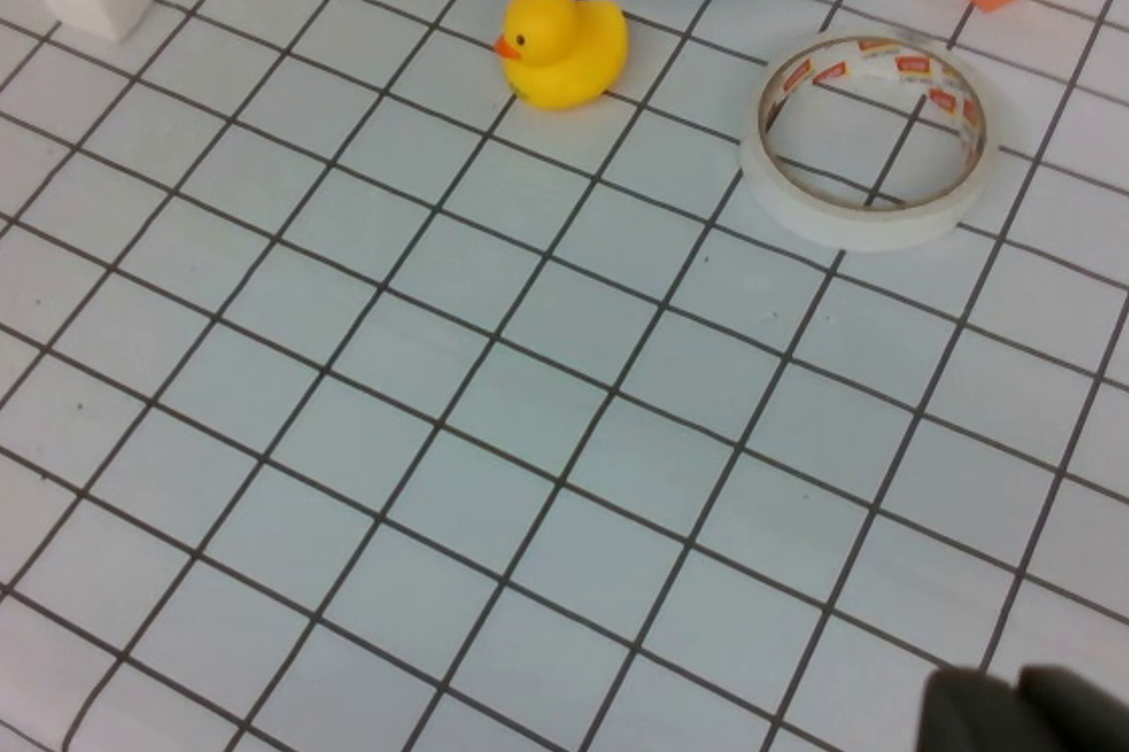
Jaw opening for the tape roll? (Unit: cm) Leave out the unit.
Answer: 9.1
